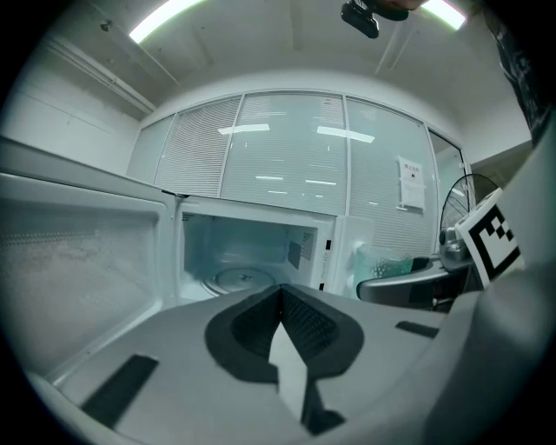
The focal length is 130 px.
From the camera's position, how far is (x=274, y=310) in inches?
3.67

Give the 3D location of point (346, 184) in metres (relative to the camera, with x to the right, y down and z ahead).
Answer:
(0.535, -0.298, 0.961)

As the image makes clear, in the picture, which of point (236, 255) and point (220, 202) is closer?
point (220, 202)

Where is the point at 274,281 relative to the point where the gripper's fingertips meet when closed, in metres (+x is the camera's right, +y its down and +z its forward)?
(-0.023, 0.125, 0.264)

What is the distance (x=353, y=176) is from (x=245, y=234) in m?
0.96

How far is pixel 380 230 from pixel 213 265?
3.865 feet

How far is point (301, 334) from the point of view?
7.4cm

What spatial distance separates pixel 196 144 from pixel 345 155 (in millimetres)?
1491

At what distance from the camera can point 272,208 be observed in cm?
25.1

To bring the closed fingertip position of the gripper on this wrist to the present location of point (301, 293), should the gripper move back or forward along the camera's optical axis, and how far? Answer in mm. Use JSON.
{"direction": "back", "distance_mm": 22}

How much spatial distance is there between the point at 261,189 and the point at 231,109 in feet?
3.49

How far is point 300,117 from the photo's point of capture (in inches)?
40.47

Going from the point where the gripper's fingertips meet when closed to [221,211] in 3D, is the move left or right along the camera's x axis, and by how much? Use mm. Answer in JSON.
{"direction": "left", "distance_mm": 114}

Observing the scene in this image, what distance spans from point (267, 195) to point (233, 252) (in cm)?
65.1

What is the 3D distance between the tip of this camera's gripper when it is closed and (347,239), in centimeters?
19.9

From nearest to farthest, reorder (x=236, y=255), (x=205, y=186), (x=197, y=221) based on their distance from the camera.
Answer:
(x=197, y=221) < (x=236, y=255) < (x=205, y=186)

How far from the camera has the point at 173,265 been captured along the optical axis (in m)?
0.20

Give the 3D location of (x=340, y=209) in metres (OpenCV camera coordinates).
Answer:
(0.480, -0.101, 0.961)

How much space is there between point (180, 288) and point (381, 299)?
0.33m

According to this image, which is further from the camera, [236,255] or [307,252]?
[236,255]

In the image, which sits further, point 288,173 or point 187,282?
point 288,173

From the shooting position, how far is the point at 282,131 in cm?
104.1

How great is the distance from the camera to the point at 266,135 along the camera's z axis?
1058mm

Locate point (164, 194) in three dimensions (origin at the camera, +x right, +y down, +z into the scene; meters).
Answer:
(-0.182, -0.044, 0.167)

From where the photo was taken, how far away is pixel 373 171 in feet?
3.07

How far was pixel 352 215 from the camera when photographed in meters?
0.95

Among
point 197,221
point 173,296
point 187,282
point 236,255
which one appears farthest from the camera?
point 236,255
